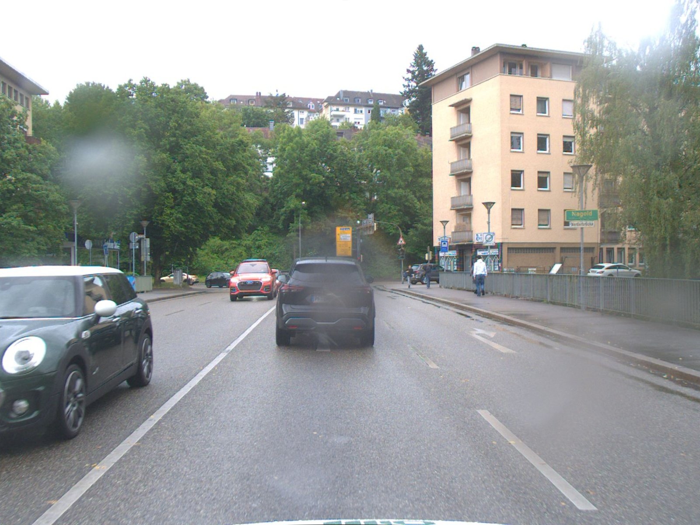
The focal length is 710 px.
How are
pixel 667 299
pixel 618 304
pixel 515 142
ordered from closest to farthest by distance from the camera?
pixel 667 299, pixel 618 304, pixel 515 142

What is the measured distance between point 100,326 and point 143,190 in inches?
1847

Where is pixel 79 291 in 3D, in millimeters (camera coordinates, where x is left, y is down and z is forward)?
(3068, 310, 7987)

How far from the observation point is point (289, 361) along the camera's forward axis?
10797 millimetres

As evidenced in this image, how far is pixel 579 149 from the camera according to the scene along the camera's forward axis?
5089 centimetres

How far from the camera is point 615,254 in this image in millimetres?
62571

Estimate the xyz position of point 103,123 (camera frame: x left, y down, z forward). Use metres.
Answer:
(18.64, -10.05, 53.27)

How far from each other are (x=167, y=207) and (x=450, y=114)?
85.3 feet

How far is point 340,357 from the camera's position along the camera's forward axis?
454 inches

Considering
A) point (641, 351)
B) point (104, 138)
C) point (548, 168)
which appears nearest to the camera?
point (641, 351)

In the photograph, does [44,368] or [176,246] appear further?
[176,246]

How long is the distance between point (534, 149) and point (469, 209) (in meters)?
7.14

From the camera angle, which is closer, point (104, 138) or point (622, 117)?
point (622, 117)

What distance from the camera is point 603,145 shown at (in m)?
50.4

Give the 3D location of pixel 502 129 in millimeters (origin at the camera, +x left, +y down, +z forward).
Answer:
(-11894, -9925, 55338)

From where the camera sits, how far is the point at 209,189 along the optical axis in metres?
52.6

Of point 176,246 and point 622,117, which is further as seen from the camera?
point 176,246

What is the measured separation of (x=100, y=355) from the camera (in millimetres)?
6873

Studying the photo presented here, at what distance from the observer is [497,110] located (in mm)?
55615

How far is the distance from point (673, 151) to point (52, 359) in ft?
144

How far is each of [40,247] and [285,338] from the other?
33.6 meters

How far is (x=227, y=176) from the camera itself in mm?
59318

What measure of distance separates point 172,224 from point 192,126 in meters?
9.75
